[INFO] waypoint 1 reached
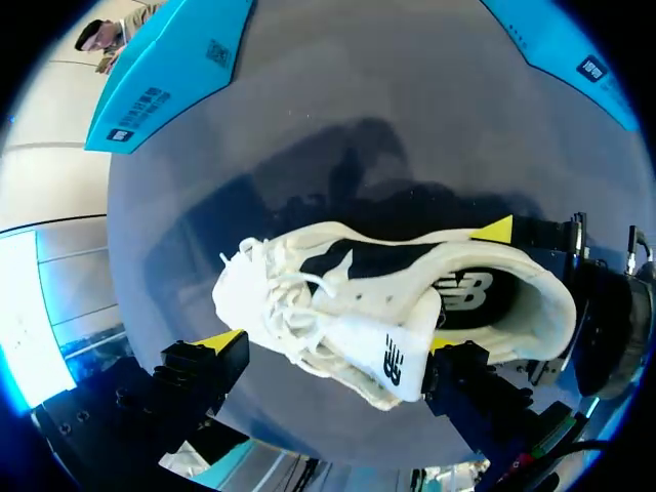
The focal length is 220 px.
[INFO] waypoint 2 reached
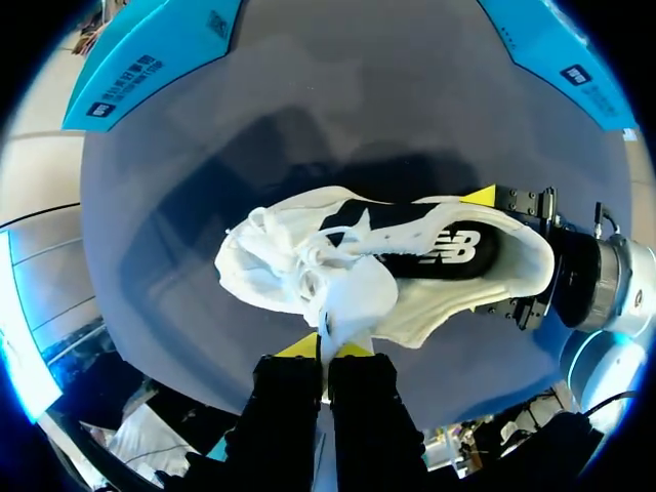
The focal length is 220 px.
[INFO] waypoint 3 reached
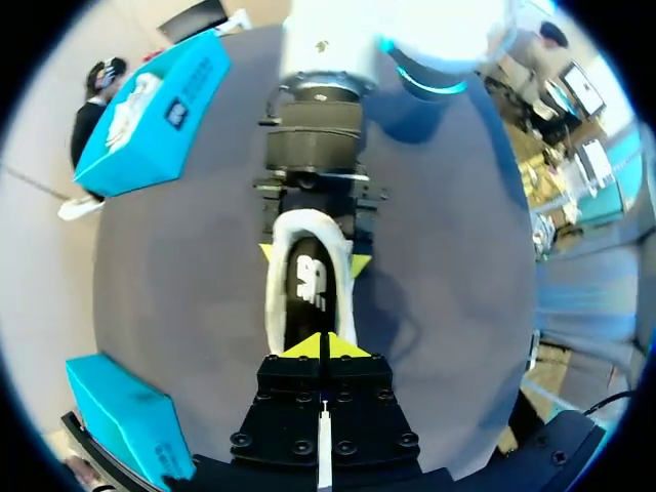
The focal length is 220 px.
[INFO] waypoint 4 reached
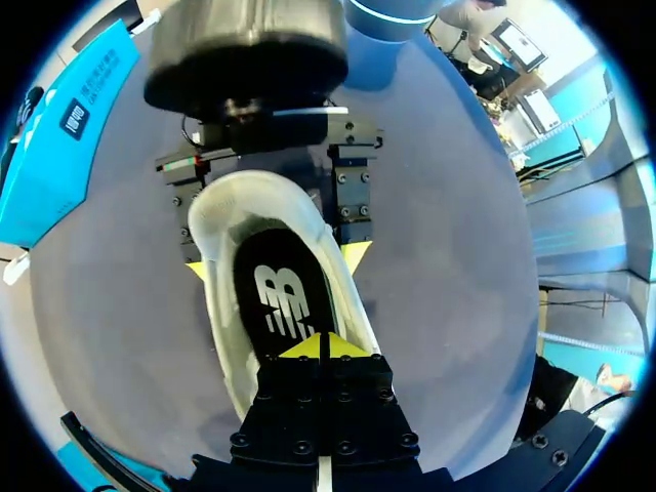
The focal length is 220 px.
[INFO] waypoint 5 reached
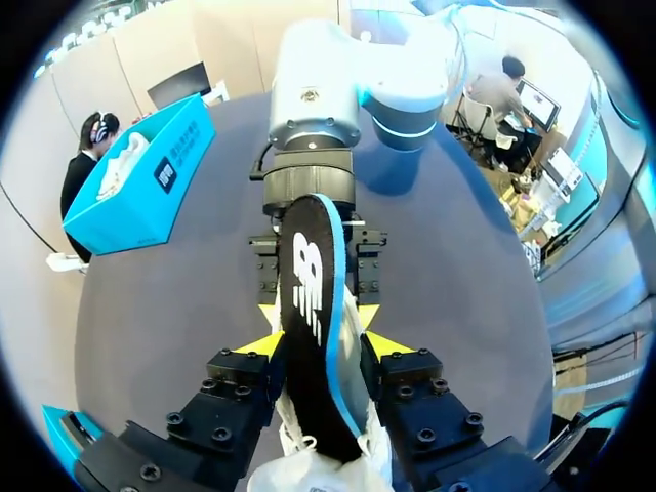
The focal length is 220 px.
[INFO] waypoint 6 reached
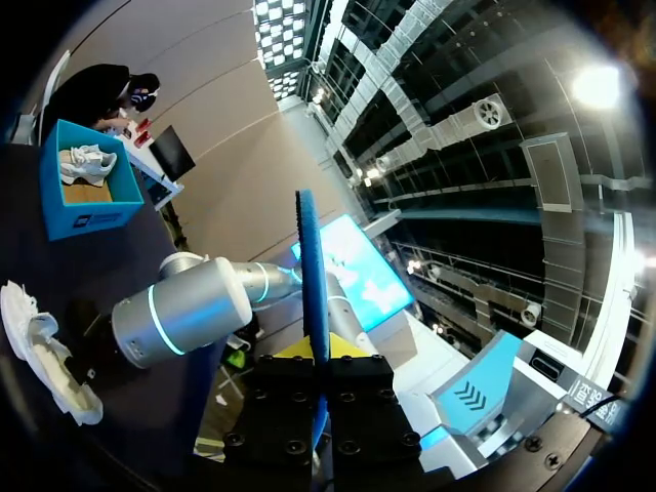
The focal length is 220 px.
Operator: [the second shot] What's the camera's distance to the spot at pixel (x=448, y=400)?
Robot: It's roughly 25.9 cm from the lens.
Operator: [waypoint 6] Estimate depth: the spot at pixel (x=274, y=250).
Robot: Looks like 224.7 cm.
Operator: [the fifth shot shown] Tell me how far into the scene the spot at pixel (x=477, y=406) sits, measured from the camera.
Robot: That's 17.0 cm.
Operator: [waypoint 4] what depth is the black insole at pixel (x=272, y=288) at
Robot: That's 13.4 cm.
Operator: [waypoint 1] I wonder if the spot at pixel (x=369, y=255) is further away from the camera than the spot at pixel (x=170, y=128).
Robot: no
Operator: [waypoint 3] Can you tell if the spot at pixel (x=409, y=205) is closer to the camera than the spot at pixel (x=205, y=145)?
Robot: yes
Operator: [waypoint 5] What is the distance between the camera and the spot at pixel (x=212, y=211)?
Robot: Estimated at 33.7 cm.
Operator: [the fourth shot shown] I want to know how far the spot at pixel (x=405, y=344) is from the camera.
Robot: I'd estimate 18.3 cm.
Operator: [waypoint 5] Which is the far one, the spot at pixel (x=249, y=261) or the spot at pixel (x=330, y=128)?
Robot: That would be the spot at pixel (x=249, y=261).
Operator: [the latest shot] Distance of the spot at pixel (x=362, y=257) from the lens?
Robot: About 183.3 cm.
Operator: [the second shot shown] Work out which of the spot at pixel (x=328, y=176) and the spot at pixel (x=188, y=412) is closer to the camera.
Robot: Looks like the spot at pixel (x=328, y=176).
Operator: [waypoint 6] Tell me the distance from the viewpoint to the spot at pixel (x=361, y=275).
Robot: 177.1 cm or so.
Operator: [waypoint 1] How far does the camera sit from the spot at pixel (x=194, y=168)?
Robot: 24.8 cm from the camera.
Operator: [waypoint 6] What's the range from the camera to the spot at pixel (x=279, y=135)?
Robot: It's roughly 226.6 cm from the lens.
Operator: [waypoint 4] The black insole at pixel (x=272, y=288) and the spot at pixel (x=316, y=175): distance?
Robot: I'd say 11.0 cm.
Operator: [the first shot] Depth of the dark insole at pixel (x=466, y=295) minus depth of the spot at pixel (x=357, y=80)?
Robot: Roughly -3.4 cm.
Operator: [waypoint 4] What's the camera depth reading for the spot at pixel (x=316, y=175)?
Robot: About 18.9 cm from the camera.
